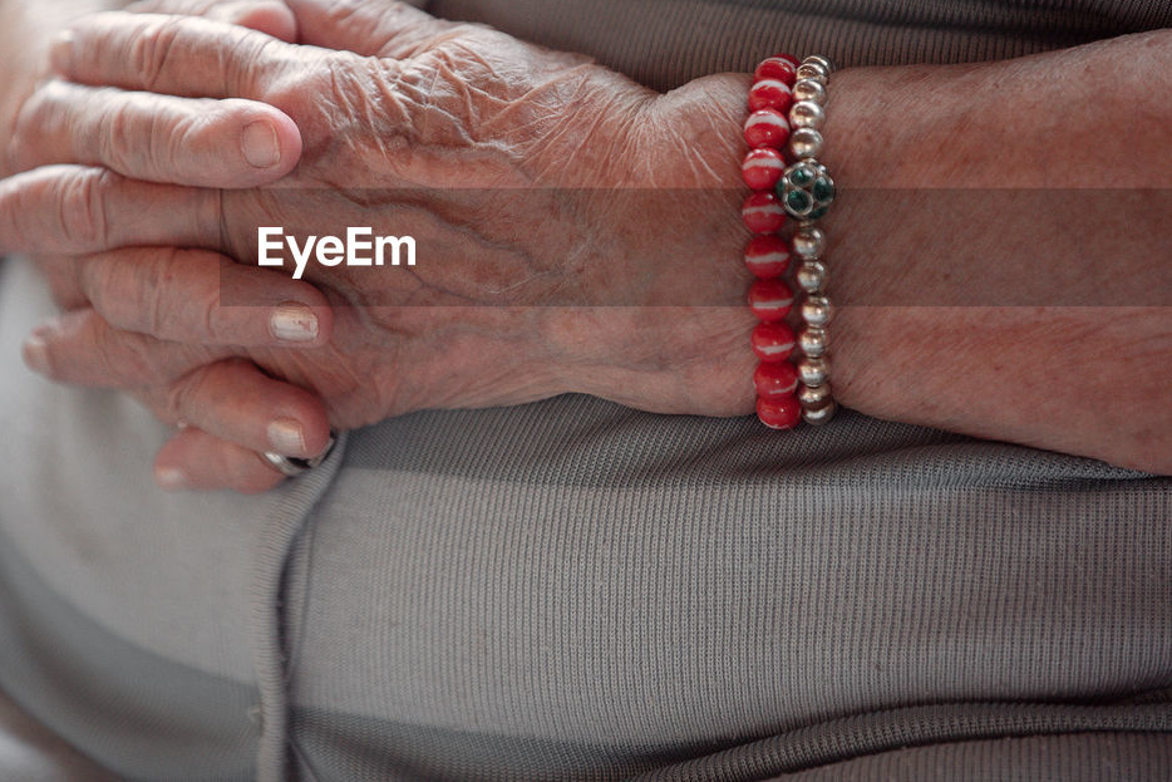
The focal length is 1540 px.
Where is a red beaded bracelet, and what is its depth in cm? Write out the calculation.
Position in the image: (769, 244)
Edge pixels: (766, 60), (776, 427)
Size in the image = √((776 − 766)² + (427 − 60)²) = 367 px
Physical size ≈ 6.8 cm
Depth = focal length × physical size ÷ size in the image = 1540 × 6.8 ÷ 367 = 28.5 cm
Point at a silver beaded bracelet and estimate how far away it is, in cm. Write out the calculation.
Position in the image: (806, 237)
Edge pixels: (806, 60), (816, 424)
Size in the image = √((816 − 806)² + (424 − 60)²) = 364 px
Physical size ≈ 6.7 cm
Depth = focal length × physical size ÷ size in the image = 1540 × 6.7 ÷ 364 = 28.3 cm
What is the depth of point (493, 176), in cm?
30.2
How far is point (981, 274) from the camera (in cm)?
27.5
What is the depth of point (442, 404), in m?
0.32
